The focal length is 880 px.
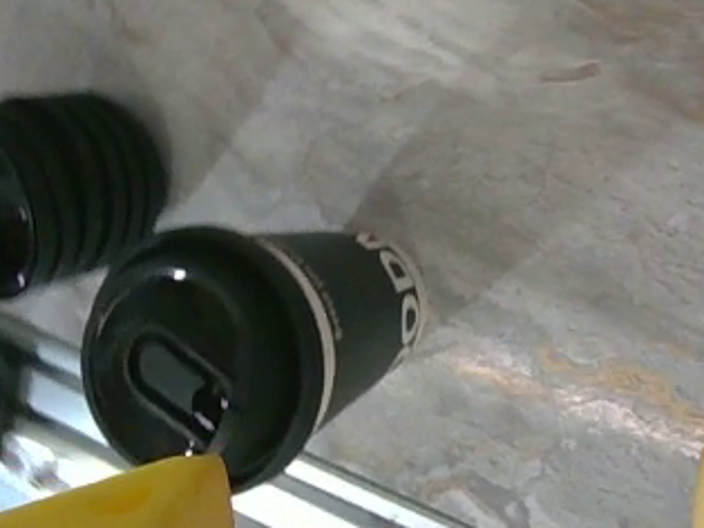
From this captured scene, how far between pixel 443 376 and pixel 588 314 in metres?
0.072

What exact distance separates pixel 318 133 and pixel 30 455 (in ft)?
0.867

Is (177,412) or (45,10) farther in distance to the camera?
(45,10)

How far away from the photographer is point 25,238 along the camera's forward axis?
1.402 ft

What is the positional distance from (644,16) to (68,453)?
38.2 cm

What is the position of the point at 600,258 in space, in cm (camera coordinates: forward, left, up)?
(33.8, -9.8, 0.2)

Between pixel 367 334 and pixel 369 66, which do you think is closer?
pixel 367 334

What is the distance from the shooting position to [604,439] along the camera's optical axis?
1.145 feet

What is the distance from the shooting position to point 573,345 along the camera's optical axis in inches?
13.78

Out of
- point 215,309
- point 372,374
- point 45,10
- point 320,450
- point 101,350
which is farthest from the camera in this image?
point 45,10

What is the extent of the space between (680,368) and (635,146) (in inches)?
3.41

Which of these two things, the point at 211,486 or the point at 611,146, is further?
the point at 611,146

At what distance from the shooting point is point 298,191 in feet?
1.336

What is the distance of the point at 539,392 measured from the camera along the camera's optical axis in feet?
1.183

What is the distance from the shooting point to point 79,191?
39.0 cm

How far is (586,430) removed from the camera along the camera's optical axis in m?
0.352

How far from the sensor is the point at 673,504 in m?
0.339

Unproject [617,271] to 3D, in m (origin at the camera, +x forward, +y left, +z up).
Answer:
(0.335, -0.104, -0.003)

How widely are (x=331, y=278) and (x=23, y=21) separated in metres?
0.282

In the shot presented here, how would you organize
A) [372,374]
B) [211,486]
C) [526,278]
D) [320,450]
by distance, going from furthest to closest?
[320,450] → [526,278] → [372,374] → [211,486]

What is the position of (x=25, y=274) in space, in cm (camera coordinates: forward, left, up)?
(39.6, 13.9, -0.3)

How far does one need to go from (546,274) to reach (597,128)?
63 millimetres

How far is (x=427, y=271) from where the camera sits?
1.243 feet
